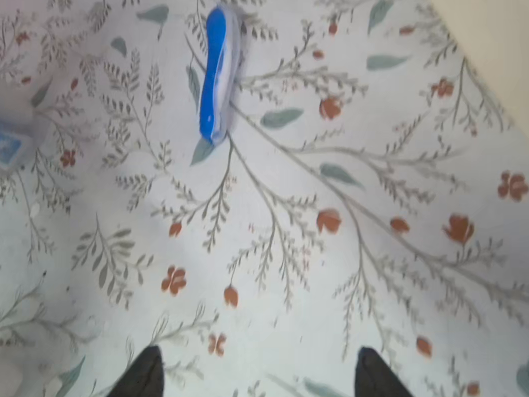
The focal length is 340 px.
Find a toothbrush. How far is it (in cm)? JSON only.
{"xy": [224, 18], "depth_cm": 25.1}
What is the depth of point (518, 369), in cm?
17.3
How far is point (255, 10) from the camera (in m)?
0.27
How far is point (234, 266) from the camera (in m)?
0.21
